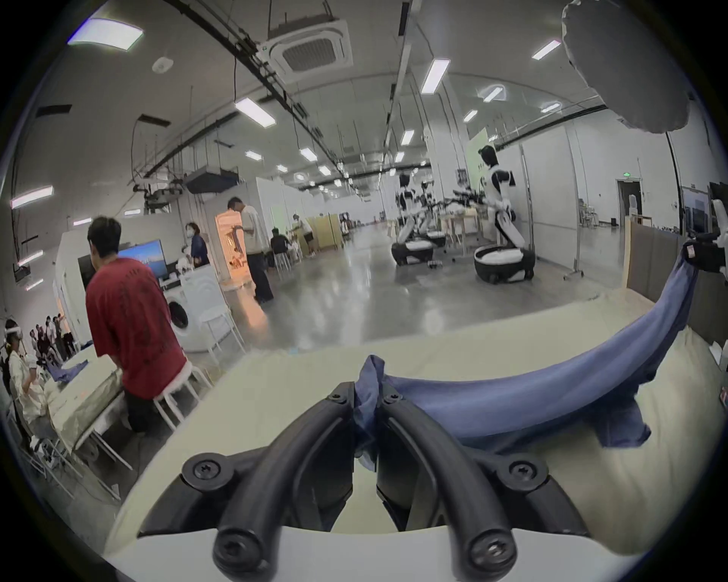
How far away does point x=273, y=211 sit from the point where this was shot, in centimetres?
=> about 648.6 cm
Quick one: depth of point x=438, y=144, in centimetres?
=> about 471.3 cm
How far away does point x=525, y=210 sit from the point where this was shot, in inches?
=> about 100.5 in
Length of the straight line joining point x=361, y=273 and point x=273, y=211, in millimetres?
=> about 4638 mm
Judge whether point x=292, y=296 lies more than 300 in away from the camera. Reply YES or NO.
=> NO
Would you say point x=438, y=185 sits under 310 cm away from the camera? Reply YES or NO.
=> NO
